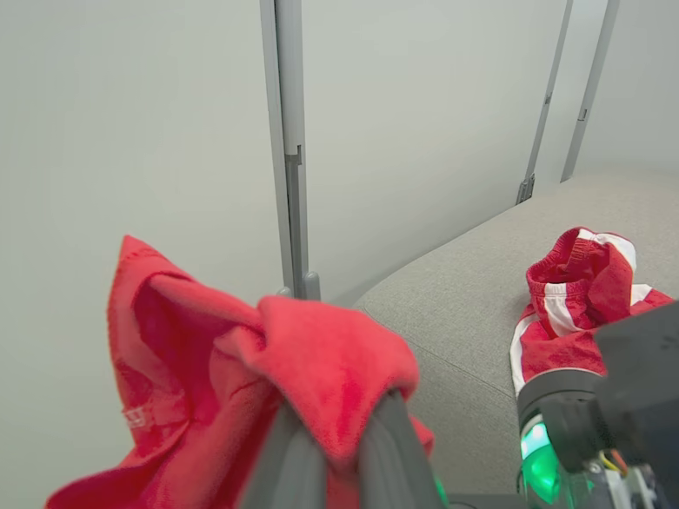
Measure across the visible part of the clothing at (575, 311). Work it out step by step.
Physical size ≈ 19.3 cm
Opposite edges: (513, 379), (634, 247)
Size in pixels = √((634 - 513)² + (379 - 247)²) = 179 px
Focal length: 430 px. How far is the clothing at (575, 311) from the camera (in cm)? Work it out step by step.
Distance = focal length × physical size / size in pixels = 430 × 19.3 / 179 = 46.4 cm
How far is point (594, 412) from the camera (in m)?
0.090
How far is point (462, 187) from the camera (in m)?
1.229
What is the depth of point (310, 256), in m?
0.872
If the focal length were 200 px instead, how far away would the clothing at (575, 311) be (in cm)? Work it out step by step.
Distance = focal length × physical size / size in pixels = 200 × 19.3 / 179 = 21.6 cm
